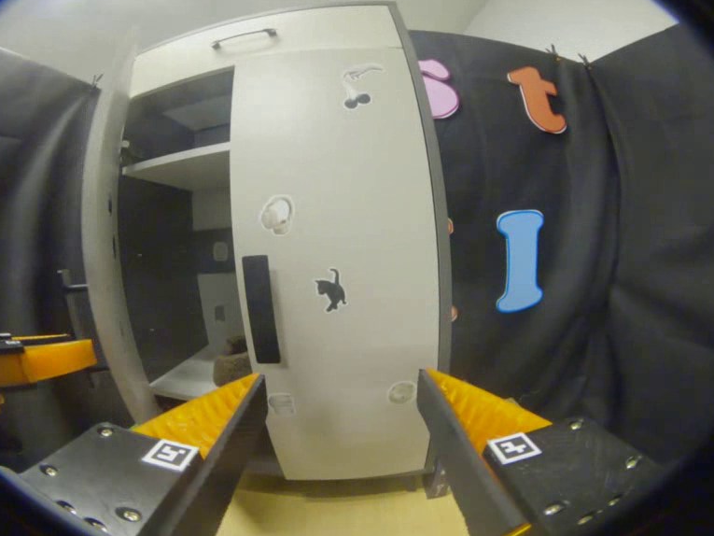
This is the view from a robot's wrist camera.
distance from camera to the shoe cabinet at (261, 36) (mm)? 343 millimetres
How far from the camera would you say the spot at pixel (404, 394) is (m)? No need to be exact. 0.39 metres
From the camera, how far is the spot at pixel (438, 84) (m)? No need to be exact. 0.68 metres
